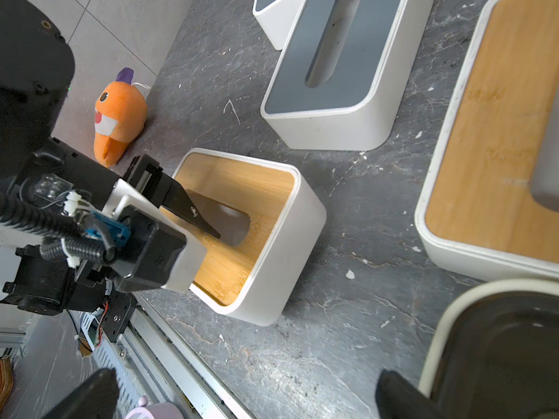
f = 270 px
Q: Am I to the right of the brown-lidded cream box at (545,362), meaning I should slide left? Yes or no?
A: no
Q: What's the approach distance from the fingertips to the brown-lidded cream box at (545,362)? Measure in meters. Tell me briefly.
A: About 0.020 m.
